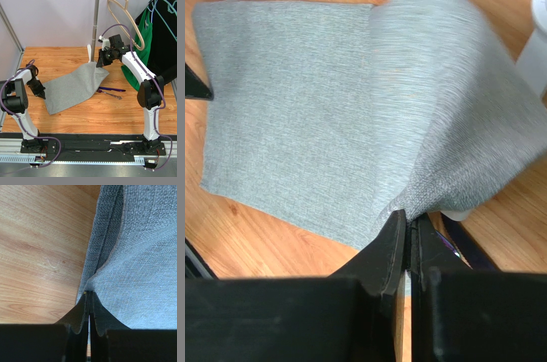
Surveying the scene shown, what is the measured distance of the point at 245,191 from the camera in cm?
45.1

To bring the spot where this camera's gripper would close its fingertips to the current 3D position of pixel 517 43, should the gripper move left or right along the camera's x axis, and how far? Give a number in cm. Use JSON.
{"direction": "right", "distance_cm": 10.5}

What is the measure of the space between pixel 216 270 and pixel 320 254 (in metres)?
0.208

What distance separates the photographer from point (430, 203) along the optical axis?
0.448 ft

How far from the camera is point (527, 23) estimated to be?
244 millimetres

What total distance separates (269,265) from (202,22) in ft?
1.085

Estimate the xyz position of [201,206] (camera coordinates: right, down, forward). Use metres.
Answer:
(-0.238, 0.038, 0.508)

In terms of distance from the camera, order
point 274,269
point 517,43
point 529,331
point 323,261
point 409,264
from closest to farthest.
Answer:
1. point 529,331
2. point 409,264
3. point 517,43
4. point 323,261
5. point 274,269

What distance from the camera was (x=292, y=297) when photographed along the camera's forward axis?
34 millimetres

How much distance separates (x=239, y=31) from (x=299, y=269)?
30.2 centimetres

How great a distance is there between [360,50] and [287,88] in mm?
106

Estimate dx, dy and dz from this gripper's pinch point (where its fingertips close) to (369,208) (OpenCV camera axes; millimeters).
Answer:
(-14, 13, 202)

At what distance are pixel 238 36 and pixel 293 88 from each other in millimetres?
110

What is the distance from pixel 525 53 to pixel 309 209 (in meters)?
0.281

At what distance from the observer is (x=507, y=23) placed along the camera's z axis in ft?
0.827

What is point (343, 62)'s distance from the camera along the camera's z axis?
343 millimetres

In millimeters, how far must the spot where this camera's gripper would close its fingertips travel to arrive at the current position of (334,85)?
242

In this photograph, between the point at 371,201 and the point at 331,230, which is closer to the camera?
the point at 371,201

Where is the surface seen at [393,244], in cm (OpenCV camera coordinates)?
(0.9, 2.0, 10.1)

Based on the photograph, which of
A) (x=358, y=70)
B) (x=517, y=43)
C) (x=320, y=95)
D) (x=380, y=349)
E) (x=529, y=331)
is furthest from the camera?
(x=320, y=95)

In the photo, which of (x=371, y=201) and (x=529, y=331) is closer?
(x=529, y=331)

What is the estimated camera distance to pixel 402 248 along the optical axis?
9.8 cm

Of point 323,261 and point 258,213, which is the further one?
point 258,213

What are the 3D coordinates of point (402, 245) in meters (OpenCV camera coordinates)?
(0.012, 0.020, 0.101)

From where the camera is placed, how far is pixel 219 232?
1.622 feet

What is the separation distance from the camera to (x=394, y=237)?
0.356ft

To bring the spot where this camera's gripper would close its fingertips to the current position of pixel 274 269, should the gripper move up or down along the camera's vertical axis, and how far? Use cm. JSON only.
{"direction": "down", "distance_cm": 10.0}
